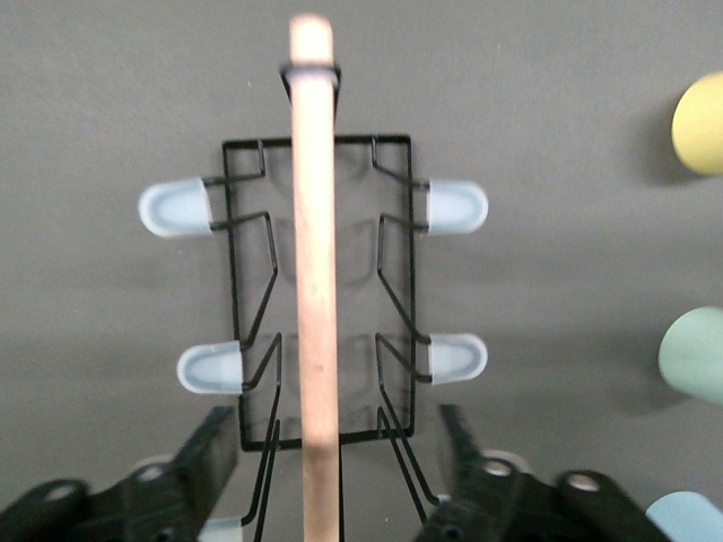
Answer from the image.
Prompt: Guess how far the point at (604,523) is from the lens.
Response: Roughly 3.5 inches.

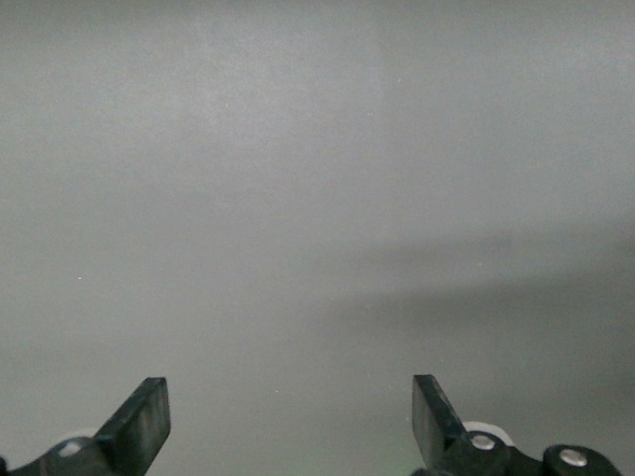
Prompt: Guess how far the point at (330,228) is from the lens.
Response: Roughly 21.6 inches.

